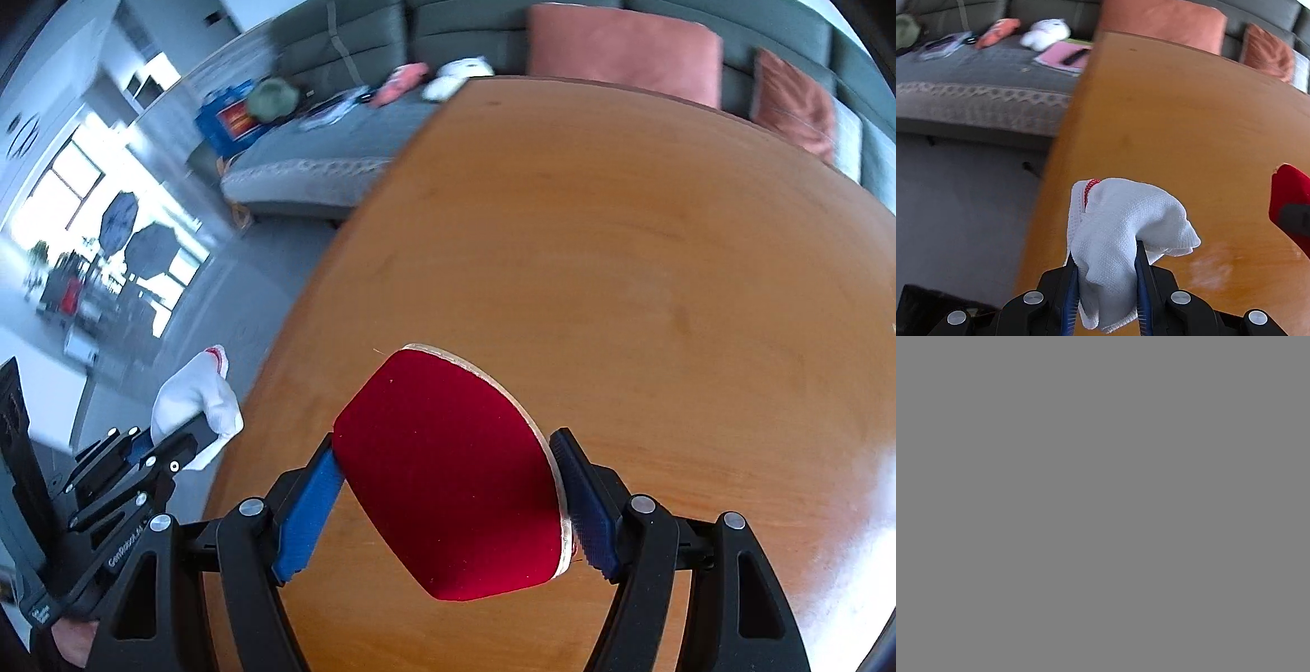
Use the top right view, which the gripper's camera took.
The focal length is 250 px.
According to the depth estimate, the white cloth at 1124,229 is 9.0 cm from the camera.
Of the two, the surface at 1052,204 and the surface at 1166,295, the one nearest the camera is the surface at 1166,295.
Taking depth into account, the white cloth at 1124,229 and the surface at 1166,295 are 3.0 cm apart.
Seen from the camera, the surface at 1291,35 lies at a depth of 94.5 cm.
